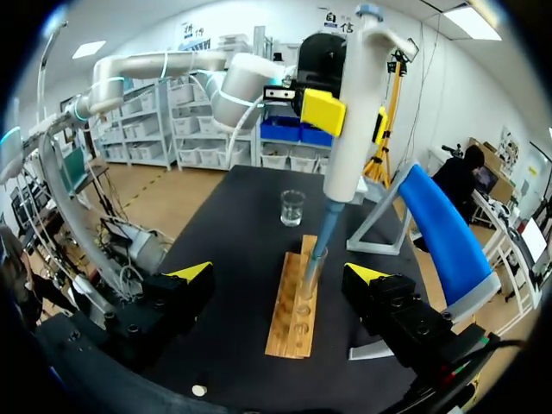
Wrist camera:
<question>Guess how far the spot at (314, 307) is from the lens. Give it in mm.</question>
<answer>245 mm or so.</answer>
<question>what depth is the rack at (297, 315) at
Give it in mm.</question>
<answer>That's 235 mm.</answer>
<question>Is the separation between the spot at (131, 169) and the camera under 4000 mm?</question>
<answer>Yes</answer>
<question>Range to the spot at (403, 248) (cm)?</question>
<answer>44.2 cm.</answer>
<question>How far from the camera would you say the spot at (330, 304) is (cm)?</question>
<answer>Maybe 32.4 cm.</answer>
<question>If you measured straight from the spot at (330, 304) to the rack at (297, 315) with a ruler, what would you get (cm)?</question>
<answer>Roughly 12.8 cm.</answer>
